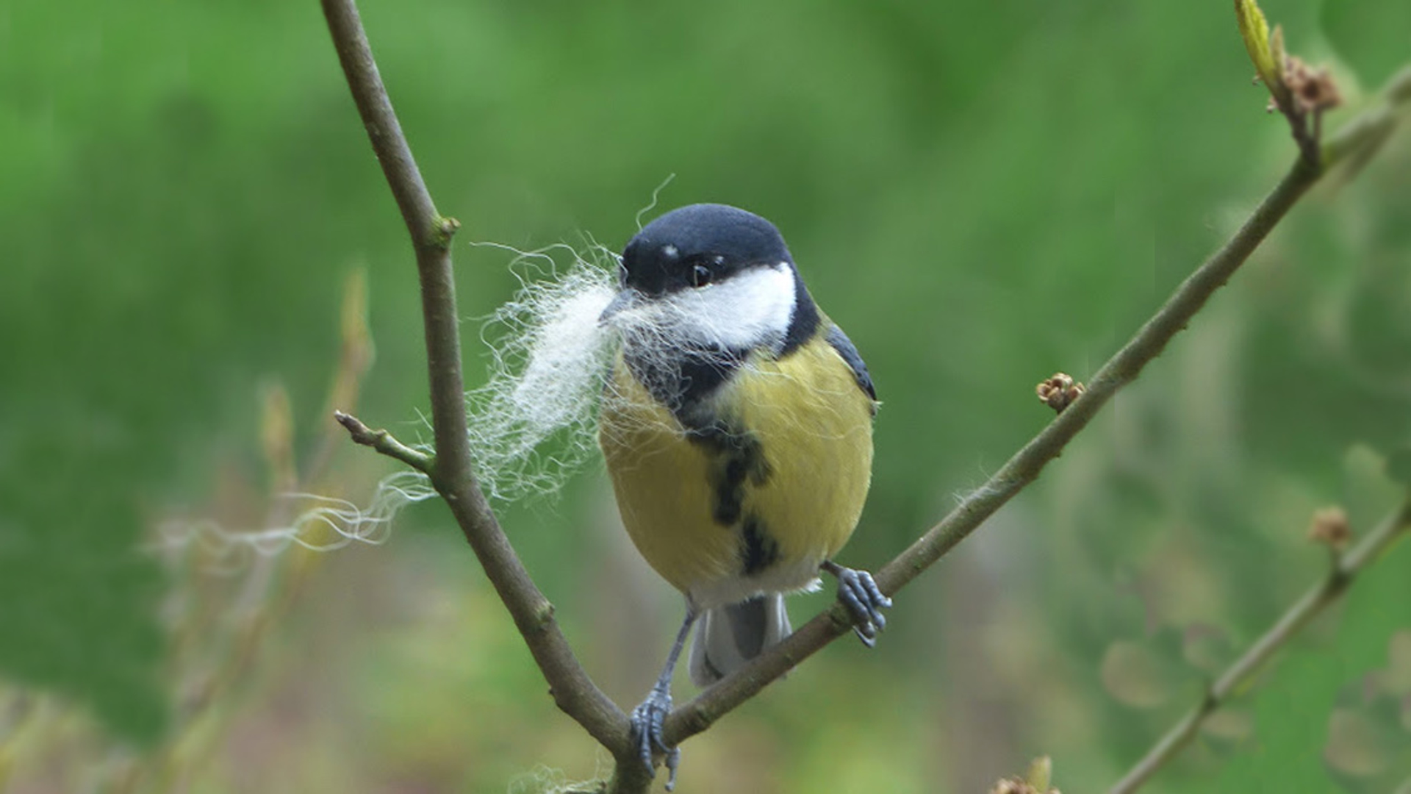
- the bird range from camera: 425 mm
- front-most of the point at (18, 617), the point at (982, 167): the point at (18, 617)
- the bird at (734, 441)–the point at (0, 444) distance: 178 mm
